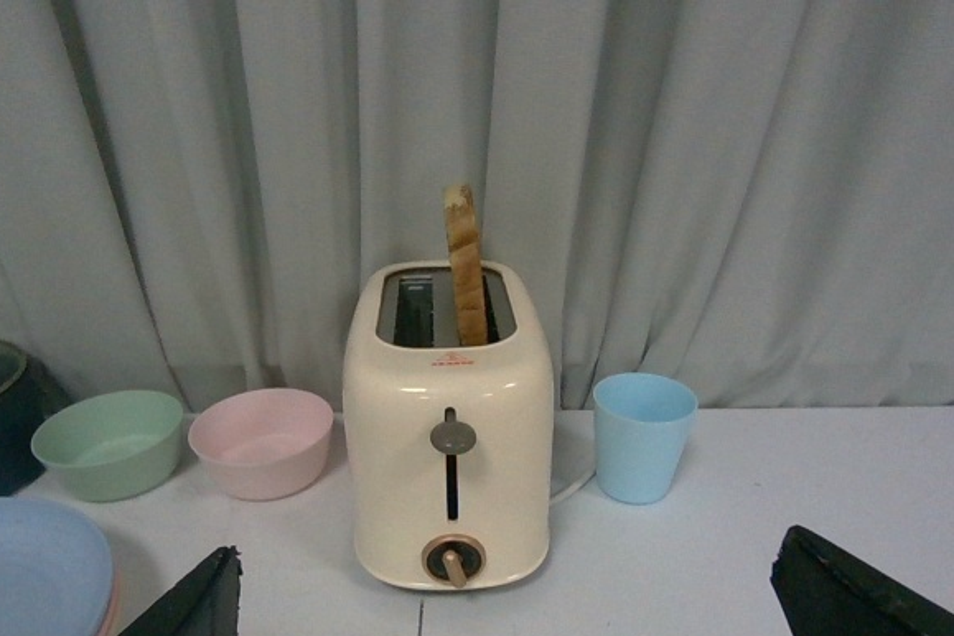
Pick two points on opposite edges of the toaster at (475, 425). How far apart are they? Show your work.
Real span ~ 12.3 cm
Endpoints: (345, 425), (552, 425)
Span in the image = 552 - 345 = 207 px
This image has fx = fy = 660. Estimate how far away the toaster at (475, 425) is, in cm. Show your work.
Distance from the camera = focal length * real span / span in the image = 660 * 12.3 / 207 = 39.2 cm
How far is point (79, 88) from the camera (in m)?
0.486
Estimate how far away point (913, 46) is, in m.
0.444
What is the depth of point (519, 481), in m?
0.388
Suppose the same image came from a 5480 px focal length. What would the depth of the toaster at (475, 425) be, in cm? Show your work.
Distance from the camera = focal length * real span / span in the image = 5480 * 12.3 / 207 = 325.6 cm
